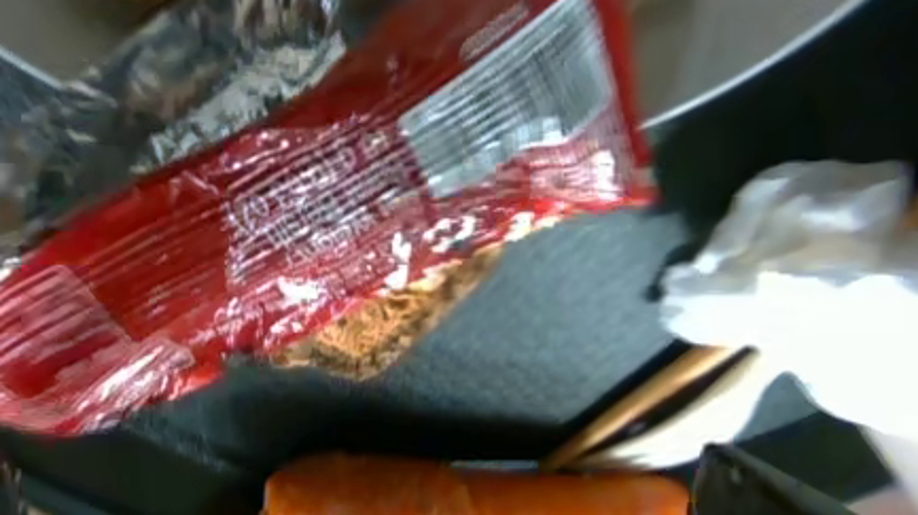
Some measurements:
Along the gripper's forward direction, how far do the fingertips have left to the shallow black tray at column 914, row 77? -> about 7.2 centimeters
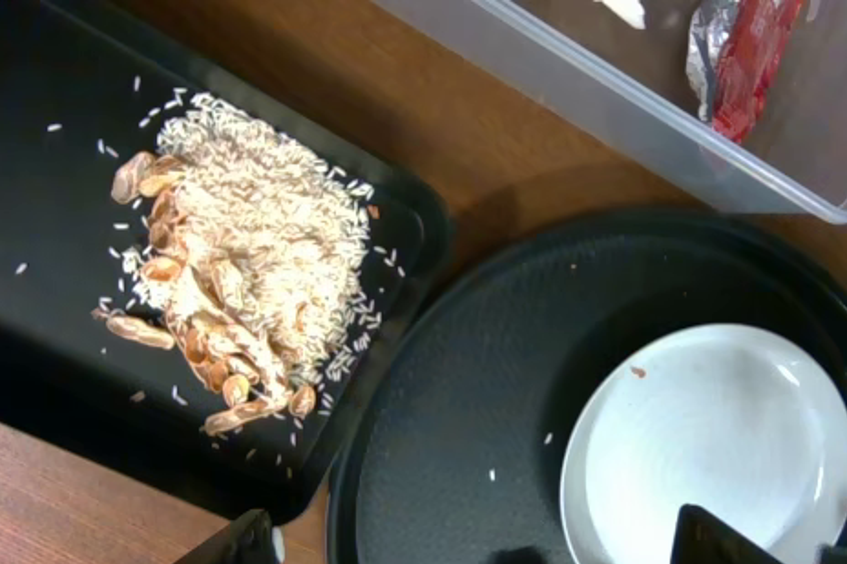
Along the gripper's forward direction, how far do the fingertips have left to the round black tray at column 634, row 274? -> about 25.3 centimeters
